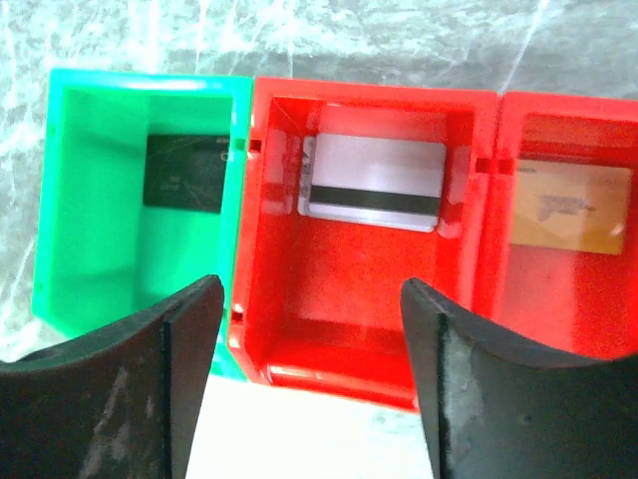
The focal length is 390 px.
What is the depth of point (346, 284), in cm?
27.3
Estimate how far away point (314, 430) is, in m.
0.282
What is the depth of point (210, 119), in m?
0.251
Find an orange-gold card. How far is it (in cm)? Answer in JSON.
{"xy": [570, 208], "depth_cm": 24.7}
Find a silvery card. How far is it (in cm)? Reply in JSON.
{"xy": [374, 180], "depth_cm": 26.5}
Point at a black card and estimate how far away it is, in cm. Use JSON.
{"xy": [185, 172], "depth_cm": 28.8}
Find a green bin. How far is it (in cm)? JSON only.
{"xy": [90, 259], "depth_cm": 25.0}
